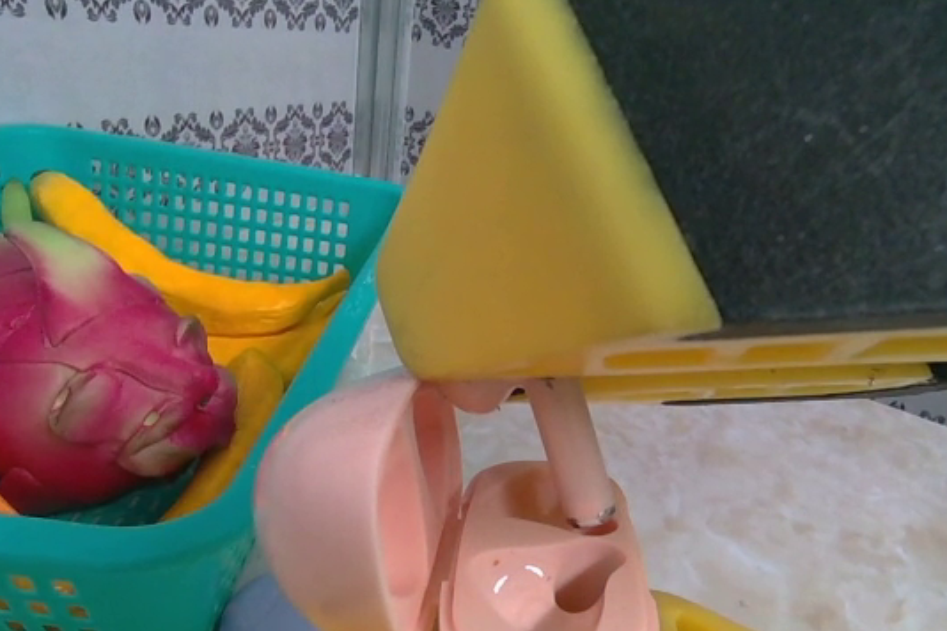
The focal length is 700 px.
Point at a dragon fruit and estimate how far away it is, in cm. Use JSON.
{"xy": [105, 392], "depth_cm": 26.2}
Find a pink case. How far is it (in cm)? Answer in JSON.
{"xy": [376, 545], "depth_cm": 6.1}
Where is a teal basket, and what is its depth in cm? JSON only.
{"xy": [93, 601], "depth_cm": 19.2}
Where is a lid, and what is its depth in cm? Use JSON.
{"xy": [357, 504], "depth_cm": 6.1}
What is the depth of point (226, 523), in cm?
17.7
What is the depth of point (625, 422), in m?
0.456
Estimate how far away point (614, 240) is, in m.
0.053
